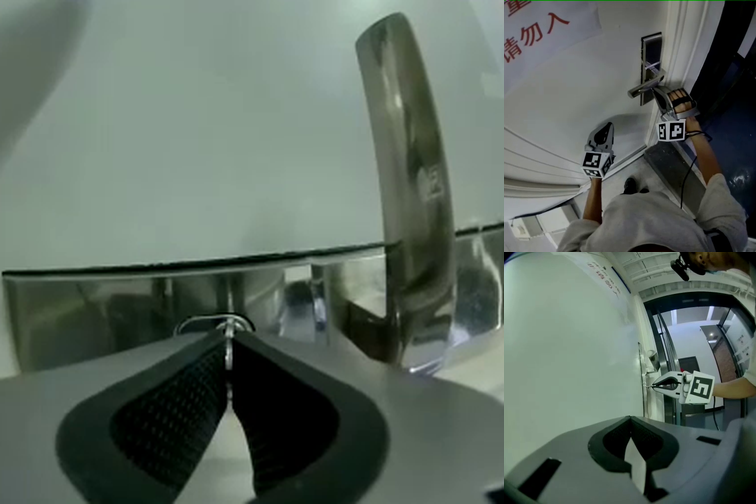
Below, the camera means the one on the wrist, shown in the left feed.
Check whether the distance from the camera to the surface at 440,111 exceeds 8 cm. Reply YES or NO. YES
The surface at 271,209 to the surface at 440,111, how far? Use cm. 13.9 cm
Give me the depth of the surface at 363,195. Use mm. 148 mm
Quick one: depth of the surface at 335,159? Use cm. 14.6 cm
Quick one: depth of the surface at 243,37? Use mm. 136 mm
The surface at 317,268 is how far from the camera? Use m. 0.136 m
